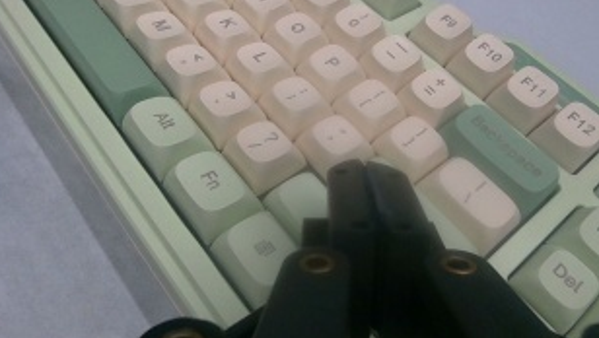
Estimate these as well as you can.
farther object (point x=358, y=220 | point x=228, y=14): Point x=228, y=14
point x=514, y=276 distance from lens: 108 mm
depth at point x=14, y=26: 147 mm
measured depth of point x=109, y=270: 123 mm
